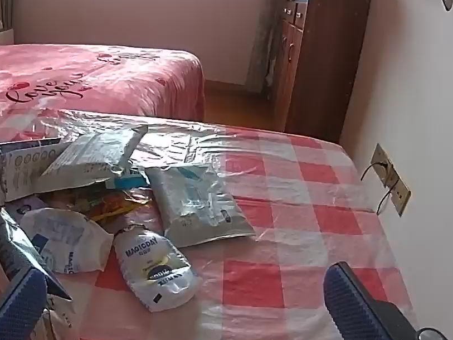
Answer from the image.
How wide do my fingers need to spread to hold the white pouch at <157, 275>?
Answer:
5.4 centimetres.
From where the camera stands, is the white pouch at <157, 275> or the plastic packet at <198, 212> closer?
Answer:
The white pouch.
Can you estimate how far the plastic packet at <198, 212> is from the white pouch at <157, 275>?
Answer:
9.5 centimetres.
